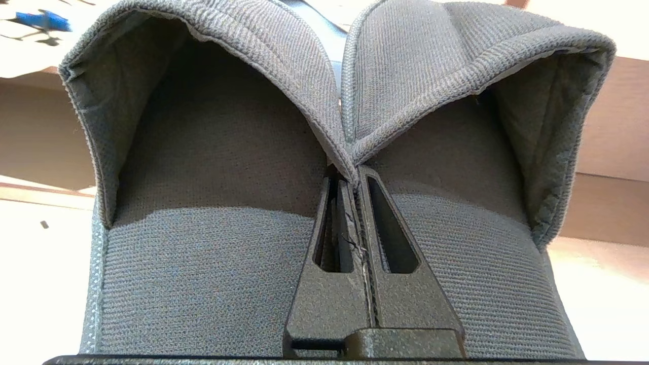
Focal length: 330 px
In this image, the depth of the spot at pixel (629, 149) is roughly 1.29m.
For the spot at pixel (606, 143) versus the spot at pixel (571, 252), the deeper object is the spot at pixel (606, 143).
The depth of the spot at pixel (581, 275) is 0.96m.
